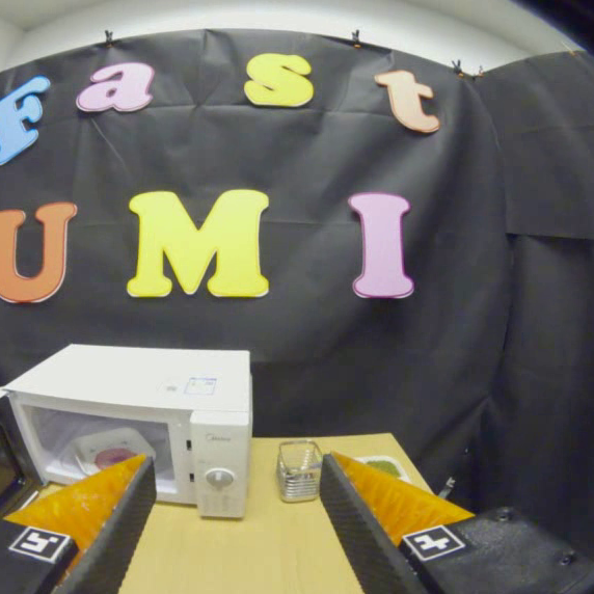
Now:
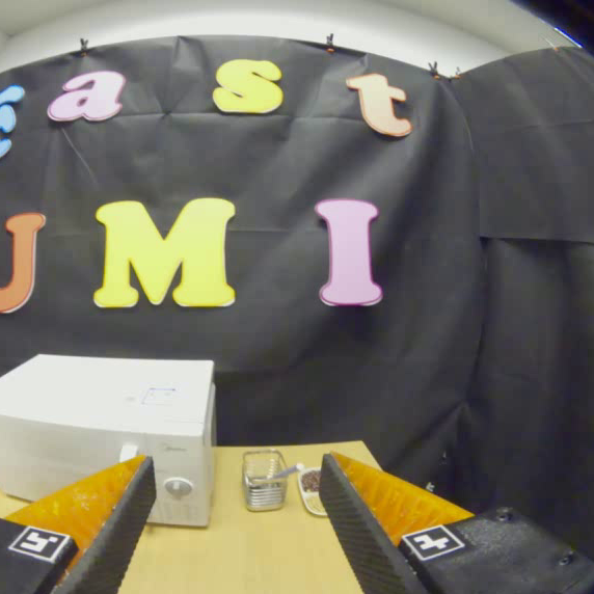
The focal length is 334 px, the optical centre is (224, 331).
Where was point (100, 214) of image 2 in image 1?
[133, 204]
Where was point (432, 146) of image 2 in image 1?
[460, 143]
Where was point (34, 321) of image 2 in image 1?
[65, 311]
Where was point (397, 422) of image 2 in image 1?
[424, 415]
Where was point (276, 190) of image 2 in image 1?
[309, 183]
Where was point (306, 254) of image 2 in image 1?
[339, 247]
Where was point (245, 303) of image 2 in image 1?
[279, 294]
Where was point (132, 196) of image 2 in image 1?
[165, 187]
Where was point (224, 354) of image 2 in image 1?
[259, 345]
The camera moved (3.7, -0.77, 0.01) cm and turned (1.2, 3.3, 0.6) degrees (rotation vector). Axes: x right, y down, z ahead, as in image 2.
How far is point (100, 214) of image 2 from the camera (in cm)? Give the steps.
In image 1: (133, 204)
Lens distortion: too large to triangulate
Depth by eye ≈ 79.3 cm
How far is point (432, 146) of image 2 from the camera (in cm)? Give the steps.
In image 1: (460, 143)
Lens distortion: too large to triangulate
Depth by eye ≈ 75.7 cm
